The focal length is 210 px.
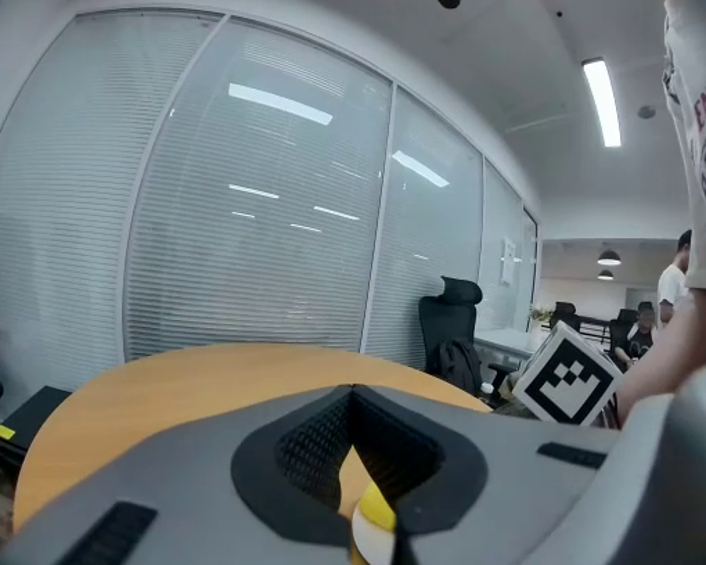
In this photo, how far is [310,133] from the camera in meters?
0.83

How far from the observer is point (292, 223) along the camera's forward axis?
835 mm

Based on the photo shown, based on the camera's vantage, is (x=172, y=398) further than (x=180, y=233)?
No

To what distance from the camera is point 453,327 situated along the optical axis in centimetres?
118.4

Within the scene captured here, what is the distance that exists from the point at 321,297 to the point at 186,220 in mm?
630

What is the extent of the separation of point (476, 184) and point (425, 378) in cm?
162.2

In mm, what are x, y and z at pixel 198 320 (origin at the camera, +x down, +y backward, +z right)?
(144, -683, -588)

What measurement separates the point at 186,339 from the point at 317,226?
0.71m

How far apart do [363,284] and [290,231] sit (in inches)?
16.74

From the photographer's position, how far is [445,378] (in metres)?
0.94

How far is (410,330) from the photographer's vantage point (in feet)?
3.90

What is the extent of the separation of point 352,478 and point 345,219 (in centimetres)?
91.9

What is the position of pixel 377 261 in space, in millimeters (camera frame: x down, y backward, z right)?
(-108, -1036, 121)

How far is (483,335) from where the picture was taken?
1.47 m

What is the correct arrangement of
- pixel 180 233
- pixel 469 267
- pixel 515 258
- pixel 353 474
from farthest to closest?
1. pixel 515 258
2. pixel 469 267
3. pixel 180 233
4. pixel 353 474

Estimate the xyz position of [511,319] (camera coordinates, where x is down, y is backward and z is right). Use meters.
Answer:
(0.421, -2.067, 1.837)

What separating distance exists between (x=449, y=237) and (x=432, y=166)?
48.0 centimetres

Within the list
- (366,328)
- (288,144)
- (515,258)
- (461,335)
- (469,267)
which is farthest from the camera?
(515,258)

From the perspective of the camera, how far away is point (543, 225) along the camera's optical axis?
2.62m

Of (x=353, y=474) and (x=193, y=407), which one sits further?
(x=193, y=407)

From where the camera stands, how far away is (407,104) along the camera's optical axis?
1.09m

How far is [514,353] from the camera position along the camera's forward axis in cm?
110.5

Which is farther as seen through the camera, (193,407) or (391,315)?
(391,315)
